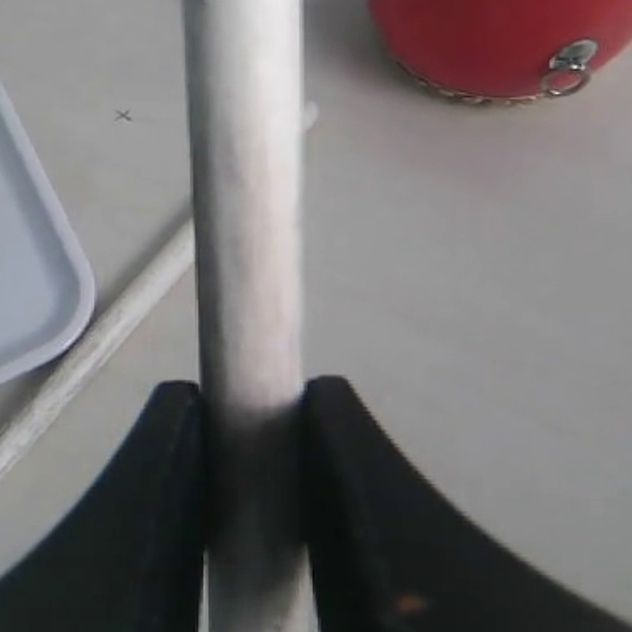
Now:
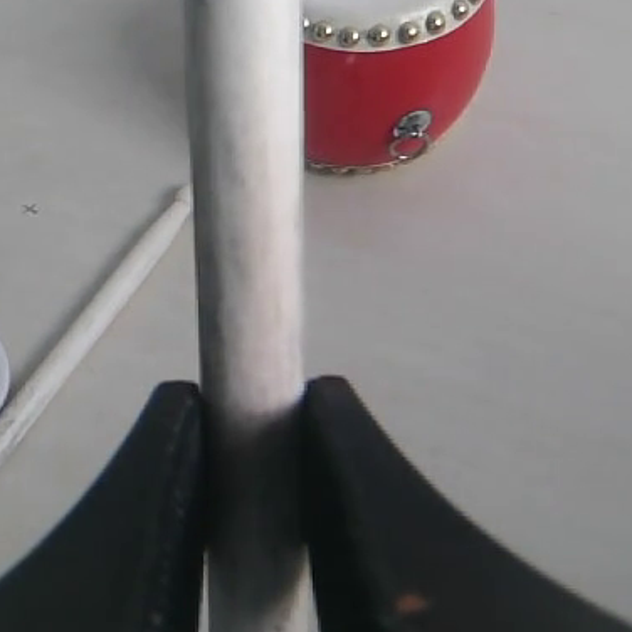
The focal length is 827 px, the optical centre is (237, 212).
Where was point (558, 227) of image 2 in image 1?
out of view
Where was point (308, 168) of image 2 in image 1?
[436, 97]
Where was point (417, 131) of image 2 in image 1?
[579, 64]
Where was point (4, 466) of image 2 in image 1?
[84, 392]
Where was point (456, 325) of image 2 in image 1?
[597, 292]
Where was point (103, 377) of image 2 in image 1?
[194, 308]
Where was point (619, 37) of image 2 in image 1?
out of view
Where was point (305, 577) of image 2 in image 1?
moved
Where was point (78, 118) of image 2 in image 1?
[181, 18]
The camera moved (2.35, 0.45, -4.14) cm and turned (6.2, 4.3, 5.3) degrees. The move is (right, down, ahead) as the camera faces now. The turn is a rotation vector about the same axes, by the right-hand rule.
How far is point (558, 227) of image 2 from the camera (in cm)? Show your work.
Match in image 1: out of view, so can't triangulate
Depth by eye ≈ 42.2 cm
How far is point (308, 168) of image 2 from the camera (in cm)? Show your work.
Match in image 1: (436, 97)
Lens distortion: small
Without the rotation = (436, 97) rotated by (-6.2, -4.3, -5.3) degrees = (363, 174)
Disparity in x = 363 - 308 = 55 px
Pixels from centre = 363 - 237 = 126 px
Depth = (focal length * move right - pixels from centre * move ahead) / disparity = (827 * 2.35 - 126 * (-4.14)) / 55 = (1943.45 - (-521.64)) / 55 = 2465.09 / 55 = 44.8 cm
